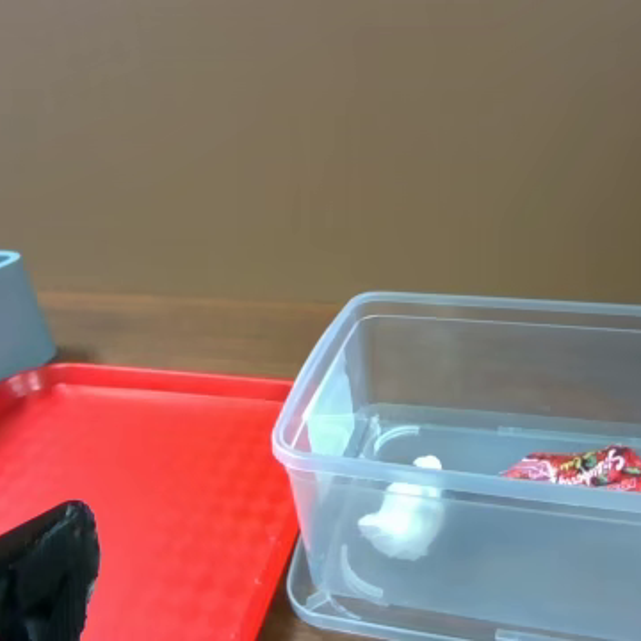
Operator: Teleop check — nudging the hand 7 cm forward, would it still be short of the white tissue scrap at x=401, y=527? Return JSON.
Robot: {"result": true}
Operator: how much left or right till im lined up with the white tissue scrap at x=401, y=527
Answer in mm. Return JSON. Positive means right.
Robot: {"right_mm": 12}
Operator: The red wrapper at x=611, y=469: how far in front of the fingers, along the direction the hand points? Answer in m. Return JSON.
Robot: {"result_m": 0.224}
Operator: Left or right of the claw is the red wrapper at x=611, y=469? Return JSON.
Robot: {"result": "right"}
